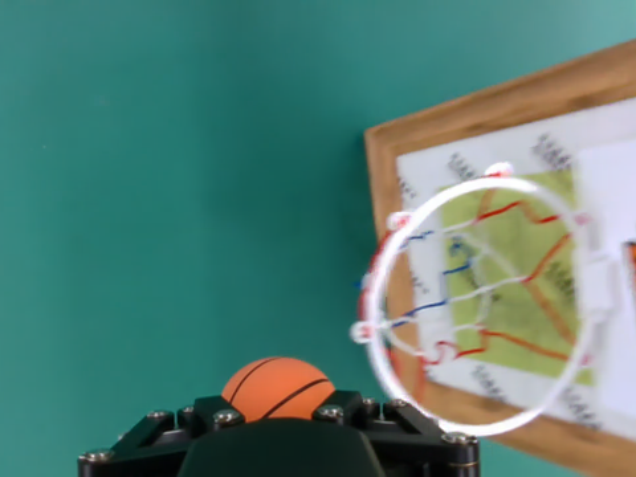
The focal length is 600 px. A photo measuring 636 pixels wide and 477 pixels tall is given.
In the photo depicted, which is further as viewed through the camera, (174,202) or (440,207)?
(174,202)

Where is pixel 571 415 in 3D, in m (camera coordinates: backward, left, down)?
(-0.414, -0.171, 0.120)

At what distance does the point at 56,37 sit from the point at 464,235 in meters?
0.38

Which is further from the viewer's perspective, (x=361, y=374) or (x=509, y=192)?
(x=361, y=374)

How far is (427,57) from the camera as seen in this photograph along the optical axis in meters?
0.56

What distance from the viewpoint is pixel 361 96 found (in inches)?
21.88

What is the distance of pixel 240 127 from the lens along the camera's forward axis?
541 mm

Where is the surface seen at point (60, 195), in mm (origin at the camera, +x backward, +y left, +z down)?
(-521, 228, -38)

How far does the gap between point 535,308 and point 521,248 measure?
4.2 cm

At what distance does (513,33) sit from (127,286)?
0.43 metres

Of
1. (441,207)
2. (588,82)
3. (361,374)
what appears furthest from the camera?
(361,374)

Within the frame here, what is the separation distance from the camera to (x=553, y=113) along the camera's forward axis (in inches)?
15.28

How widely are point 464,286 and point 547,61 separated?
0.25 m

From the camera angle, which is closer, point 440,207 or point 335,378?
point 440,207

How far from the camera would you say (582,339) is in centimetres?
37.8

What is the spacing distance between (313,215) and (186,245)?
0.394 feet

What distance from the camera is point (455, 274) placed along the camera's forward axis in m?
0.48

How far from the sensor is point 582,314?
1.248 ft

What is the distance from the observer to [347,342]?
0.56 meters

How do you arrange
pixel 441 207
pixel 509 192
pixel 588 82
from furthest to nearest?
pixel 441 207 → pixel 509 192 → pixel 588 82

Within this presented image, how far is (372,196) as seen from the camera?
0.56 meters

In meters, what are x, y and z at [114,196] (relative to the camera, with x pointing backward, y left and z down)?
(-0.528, 0.182, -0.037)

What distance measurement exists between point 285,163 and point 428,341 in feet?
0.67
